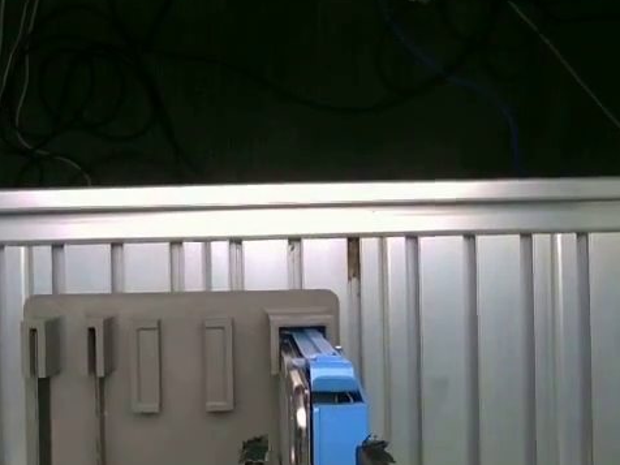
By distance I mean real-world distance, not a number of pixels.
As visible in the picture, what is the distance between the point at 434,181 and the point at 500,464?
0.654 ft

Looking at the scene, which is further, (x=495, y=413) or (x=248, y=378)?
(x=495, y=413)

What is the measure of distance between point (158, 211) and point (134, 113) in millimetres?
915

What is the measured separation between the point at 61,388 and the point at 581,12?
4.540 feet

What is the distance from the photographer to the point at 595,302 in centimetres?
36.9

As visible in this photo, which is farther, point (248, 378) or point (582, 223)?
point (582, 223)

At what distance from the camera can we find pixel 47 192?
333 mm

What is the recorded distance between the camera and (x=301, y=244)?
35.1cm

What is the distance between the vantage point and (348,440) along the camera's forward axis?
18.7cm

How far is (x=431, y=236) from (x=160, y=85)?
3.209ft

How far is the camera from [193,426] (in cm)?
32.7

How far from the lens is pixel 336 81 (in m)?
1.21

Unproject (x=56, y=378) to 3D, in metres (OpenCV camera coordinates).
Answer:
(-0.165, 0.095, 0.318)

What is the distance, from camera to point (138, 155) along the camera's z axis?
1.16 meters

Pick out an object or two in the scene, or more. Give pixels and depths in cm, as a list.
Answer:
- disk [328, 400]: 18.9 cm
- desk [504, 330]: 36.1 cm
- grey holder [176, 330]: 32.9 cm

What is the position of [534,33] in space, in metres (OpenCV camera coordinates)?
(0.519, -0.461, 1.257)

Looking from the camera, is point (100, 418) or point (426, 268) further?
point (426, 268)

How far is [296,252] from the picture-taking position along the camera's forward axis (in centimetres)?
35.1
